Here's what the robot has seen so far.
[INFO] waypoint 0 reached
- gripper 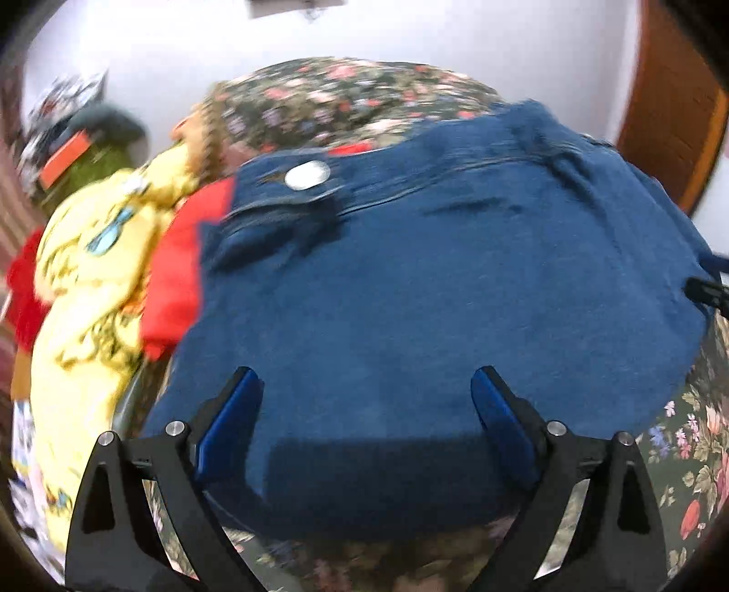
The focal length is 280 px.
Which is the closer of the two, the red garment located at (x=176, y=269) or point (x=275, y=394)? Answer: point (x=275, y=394)
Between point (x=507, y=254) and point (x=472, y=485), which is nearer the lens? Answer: point (x=472, y=485)
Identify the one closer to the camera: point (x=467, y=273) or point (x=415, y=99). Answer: point (x=467, y=273)
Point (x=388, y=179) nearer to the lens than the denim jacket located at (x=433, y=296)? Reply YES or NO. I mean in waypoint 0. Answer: NO
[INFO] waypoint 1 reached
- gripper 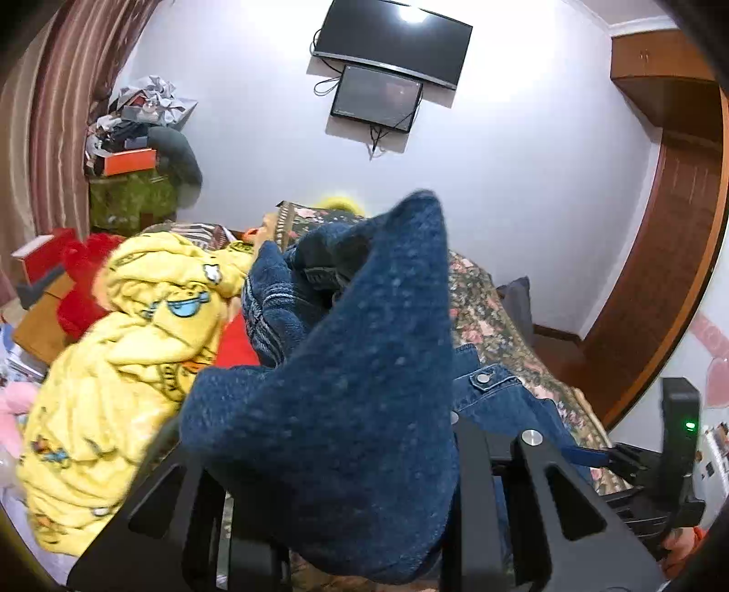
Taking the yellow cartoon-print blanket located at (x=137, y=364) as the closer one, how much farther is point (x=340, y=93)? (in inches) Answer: 31.2
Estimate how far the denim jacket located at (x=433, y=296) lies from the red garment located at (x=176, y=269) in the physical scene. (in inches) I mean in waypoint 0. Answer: 7.3
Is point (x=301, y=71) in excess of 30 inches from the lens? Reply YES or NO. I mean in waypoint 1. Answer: YES
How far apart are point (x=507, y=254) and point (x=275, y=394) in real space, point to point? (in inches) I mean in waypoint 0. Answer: 5.6
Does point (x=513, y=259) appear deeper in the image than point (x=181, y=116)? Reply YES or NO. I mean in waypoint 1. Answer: YES
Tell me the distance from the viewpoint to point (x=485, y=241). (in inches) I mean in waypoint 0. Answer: 5.9
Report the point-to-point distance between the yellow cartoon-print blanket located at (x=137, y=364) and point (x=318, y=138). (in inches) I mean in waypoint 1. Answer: 51.3
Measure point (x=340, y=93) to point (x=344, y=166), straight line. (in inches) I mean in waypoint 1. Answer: 15.2
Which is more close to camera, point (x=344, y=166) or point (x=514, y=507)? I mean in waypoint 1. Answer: point (x=514, y=507)
